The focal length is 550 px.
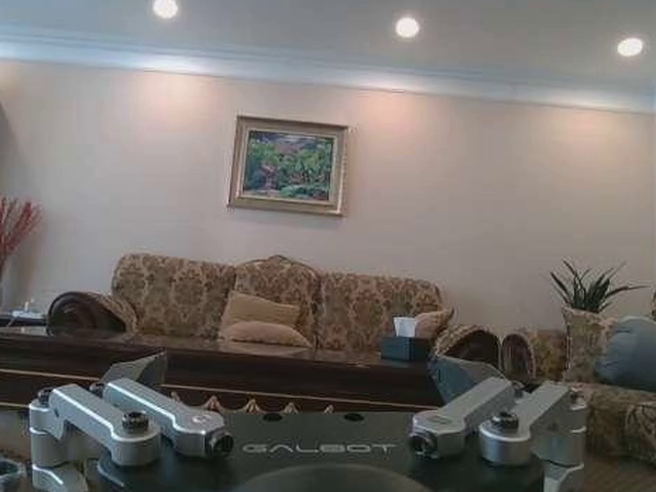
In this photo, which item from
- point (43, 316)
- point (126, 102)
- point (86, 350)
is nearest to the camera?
point (86, 350)

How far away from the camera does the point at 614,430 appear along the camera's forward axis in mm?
1906

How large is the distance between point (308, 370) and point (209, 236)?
2339 millimetres

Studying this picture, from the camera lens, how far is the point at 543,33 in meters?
3.578

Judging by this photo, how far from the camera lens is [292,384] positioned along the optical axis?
5.098 feet

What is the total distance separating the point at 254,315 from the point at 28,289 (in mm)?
1594

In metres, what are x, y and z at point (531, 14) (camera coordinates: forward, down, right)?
(3.387, -1.382, 1.203)

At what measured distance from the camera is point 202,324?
328.6cm

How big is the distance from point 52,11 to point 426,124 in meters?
2.684

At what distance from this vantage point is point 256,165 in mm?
3821

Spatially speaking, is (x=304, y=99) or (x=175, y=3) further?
(x=304, y=99)

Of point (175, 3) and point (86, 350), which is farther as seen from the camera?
point (175, 3)

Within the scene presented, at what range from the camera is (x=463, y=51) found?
3.848 meters

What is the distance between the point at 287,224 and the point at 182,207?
72.9cm

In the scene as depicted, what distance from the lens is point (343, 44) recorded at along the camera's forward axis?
3813mm

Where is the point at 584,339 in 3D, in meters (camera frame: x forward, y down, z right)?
(2.499, 0.402, 1.101)

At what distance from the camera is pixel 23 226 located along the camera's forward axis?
351.4cm

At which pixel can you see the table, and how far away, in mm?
(182, 368), 1517 mm

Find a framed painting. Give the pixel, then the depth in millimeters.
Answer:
[289, 165], 3846 millimeters
